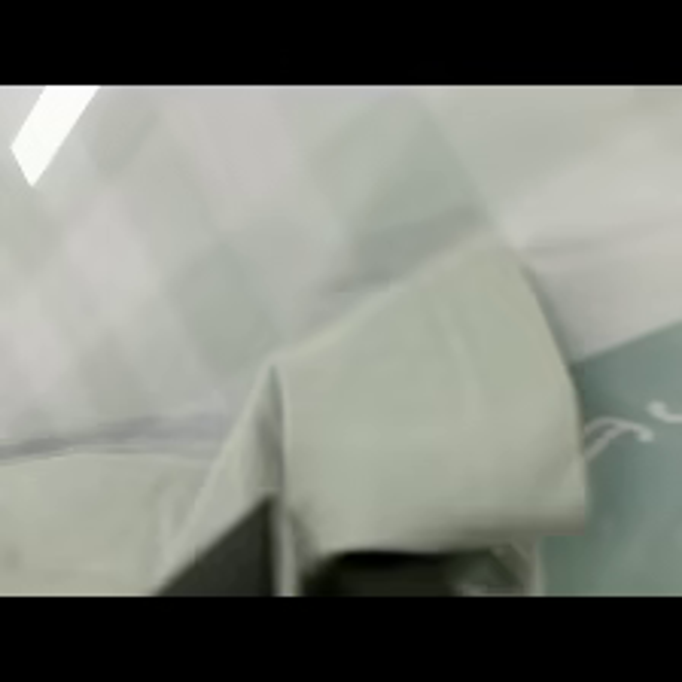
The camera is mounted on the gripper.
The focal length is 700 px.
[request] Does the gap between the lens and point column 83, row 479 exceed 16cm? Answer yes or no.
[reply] Yes.
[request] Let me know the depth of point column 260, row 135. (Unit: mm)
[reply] 198mm.
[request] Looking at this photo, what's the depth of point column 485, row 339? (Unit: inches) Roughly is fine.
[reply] 7in.
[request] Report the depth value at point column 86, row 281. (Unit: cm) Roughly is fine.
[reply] 27cm.
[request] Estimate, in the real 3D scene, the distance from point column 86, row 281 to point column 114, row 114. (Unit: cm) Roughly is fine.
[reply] 7cm.
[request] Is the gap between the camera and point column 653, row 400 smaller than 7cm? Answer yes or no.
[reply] No.
